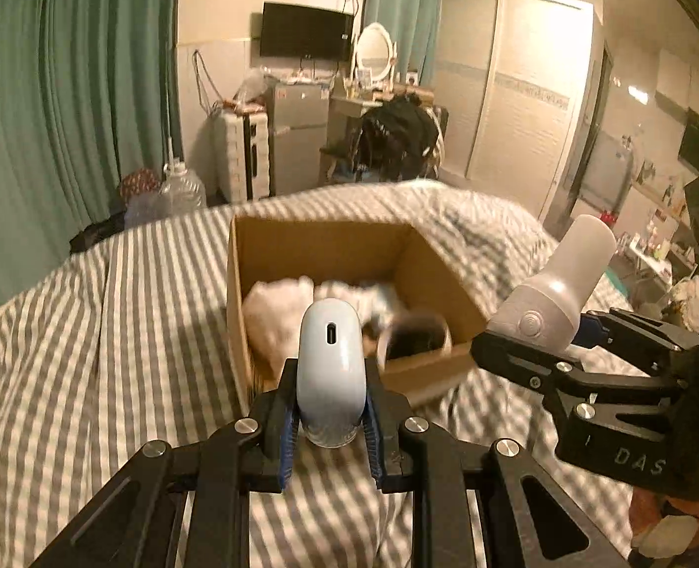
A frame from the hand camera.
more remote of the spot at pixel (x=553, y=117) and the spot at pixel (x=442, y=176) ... spot at pixel (x=442, y=176)
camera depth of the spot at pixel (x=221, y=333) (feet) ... 1.0
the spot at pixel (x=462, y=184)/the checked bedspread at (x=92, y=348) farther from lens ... spot at pixel (x=462, y=184)
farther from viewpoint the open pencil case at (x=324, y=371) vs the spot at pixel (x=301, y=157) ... not in this picture
